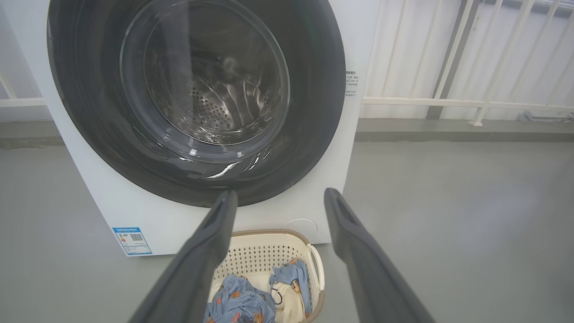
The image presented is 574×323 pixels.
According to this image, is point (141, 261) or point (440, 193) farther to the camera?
point (440, 193)

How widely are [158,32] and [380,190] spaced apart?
87.5 cm

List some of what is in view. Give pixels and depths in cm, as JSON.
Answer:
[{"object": "door", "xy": [310, 111], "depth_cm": 40.2}]

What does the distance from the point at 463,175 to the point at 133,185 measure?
4.157 feet

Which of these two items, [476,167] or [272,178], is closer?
[272,178]

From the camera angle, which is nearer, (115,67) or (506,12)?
(115,67)

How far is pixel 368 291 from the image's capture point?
0.066 meters

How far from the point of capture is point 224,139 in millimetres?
482

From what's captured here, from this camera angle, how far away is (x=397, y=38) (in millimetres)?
1153

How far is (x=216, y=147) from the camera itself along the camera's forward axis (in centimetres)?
48.2

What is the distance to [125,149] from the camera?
0.397 metres

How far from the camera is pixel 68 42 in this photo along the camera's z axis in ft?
1.002

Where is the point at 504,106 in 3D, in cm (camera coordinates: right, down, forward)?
(138.2, -32.0, 134.4)

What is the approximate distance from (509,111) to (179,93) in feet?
6.386

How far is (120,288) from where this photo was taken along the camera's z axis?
20.39 inches

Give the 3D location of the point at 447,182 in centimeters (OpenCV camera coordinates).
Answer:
(70.4, 11.3, 95.3)

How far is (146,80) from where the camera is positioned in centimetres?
39.7

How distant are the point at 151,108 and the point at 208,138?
4.76 inches
